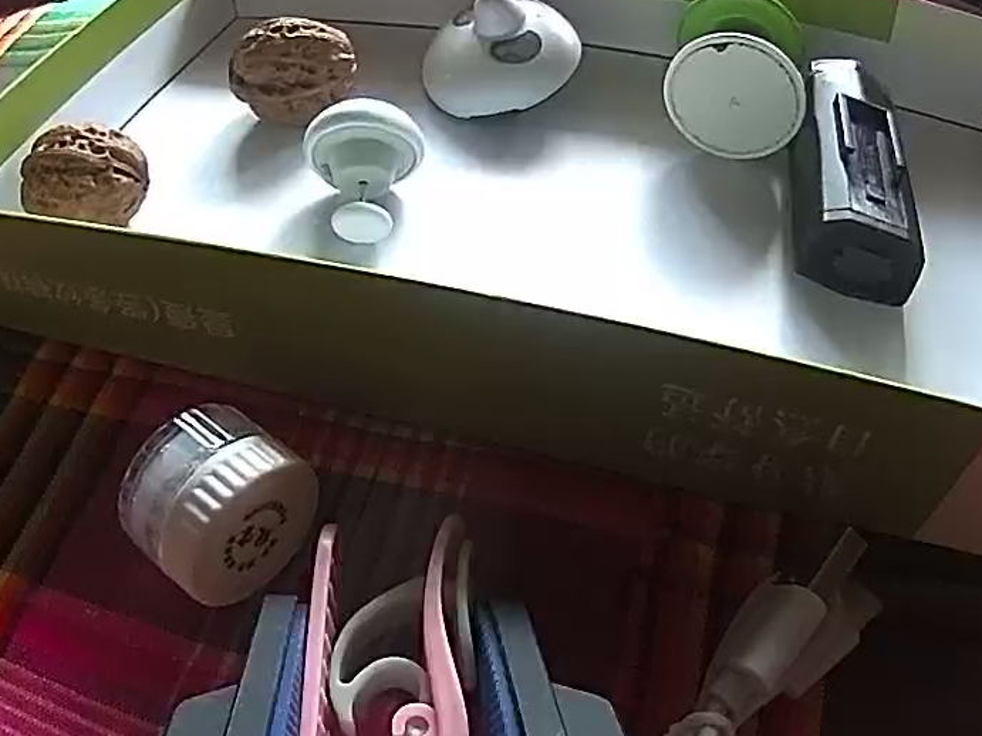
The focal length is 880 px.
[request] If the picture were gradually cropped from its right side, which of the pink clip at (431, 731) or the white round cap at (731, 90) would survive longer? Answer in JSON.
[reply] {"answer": "the pink clip"}
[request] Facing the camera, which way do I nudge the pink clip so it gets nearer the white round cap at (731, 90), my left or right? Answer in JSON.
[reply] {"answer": "left"}
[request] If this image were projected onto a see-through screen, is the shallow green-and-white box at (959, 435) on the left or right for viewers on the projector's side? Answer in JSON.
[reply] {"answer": "right"}
